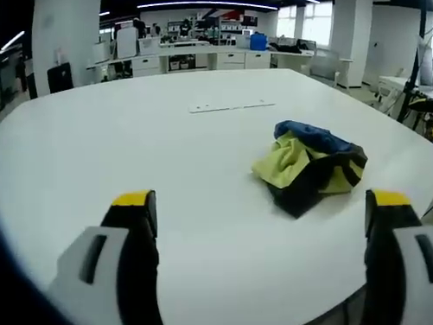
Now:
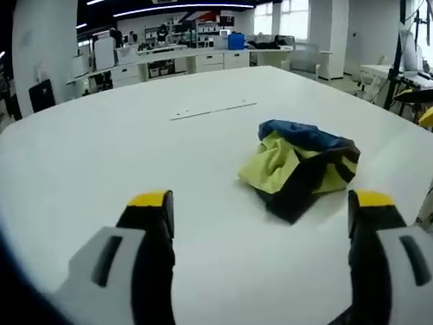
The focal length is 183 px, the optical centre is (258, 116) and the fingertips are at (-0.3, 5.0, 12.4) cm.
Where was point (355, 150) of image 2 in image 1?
[363, 156]
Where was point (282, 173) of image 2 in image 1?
[292, 170]
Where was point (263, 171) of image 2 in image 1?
[275, 167]
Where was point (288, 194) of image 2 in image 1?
[295, 191]
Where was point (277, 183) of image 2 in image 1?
[287, 179]
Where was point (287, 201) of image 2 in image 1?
[294, 197]
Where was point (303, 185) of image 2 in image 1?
[311, 184]
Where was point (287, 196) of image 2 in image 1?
[294, 192]
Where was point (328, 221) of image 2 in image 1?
[332, 220]
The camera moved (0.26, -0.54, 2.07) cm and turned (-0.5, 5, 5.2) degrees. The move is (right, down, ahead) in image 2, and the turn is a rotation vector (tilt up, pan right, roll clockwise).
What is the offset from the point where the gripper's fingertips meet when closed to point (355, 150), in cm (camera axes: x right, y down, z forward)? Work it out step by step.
Match in image 1: (363, 156)
Lens distortion: too large to triangulate
Depth by eye ≈ 26.7 cm
Right of the camera ≈ 16.0 cm
Down from the camera ≈ 5.7 cm
Offset = (right, down, depth) − fingertips = (16.0, 5.7, 26.7) − (-0.3, 5.0, 12.4) = (16.3, 0.7, 14.3) cm
Between the fingers? no
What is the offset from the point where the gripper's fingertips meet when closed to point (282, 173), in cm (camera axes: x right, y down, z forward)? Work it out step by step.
Match in image 1: (292, 170)
Lens distortion: small
With the camera's turn undone = (292, 170) rotated by (0.5, -5, -5.2) degrees = (280, 165)
Parallax in y = 165 − 173 = -8 px, too small to triangulate
Depth by eye ≈ 27.4 cm
Right of the camera ≈ 3.7 cm
Down from the camera ≈ 8.9 cm
Offset = (right, down, depth) − fingertips = (3.7, 8.9, 27.4) − (-0.3, 5.0, 12.4) = (4.0, 3.9, 15.0) cm
Between the fingers? no
